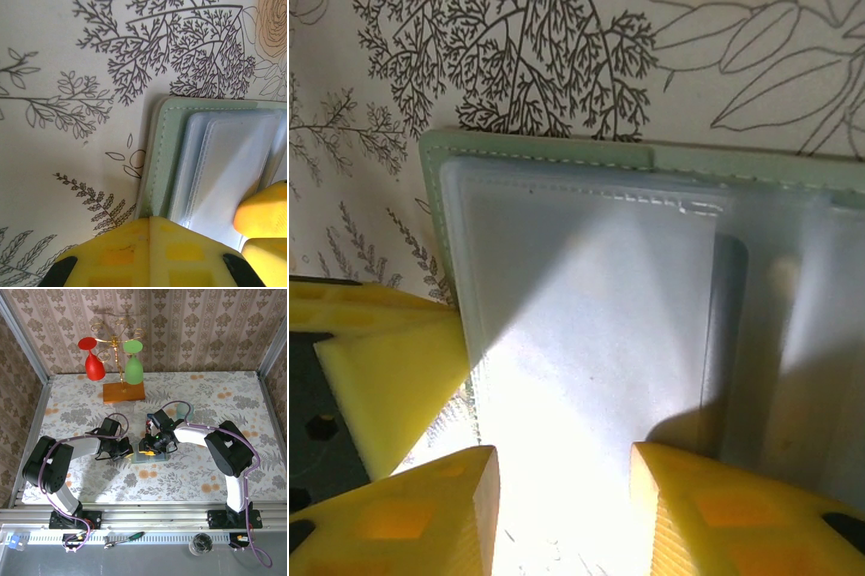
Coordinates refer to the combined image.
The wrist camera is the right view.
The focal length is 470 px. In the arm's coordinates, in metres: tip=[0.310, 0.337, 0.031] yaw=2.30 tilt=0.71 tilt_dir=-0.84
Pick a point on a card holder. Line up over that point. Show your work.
Card holder: pixel (569, 288)
Spot straight below the gripper: (603, 431)
Error right in the picture ≈ -0.008 m
Error up in the picture ≈ 0.034 m
Picture right, in the arm's axes = (cos(yaw), sin(yaw)) = (cos(2.30), sin(2.30)) = (-0.666, 0.746)
Picture up, in the arm's axes = (-sin(yaw), cos(yaw)) = (-0.746, -0.666)
Move = error right × picture right + error up × picture up = -0.008 × (-0.666, 0.746) + 0.034 × (-0.746, -0.666) = (-0.020, -0.029) m
Goal = tip + move = (0.310, 0.337) + (-0.020, -0.029) = (0.290, 0.308) m
Length of the move = √((-0.020)² + (-0.029)²) = 0.035 m
Already lined up (within 0.02 m)? 0.035 ≥ 0.02, so no
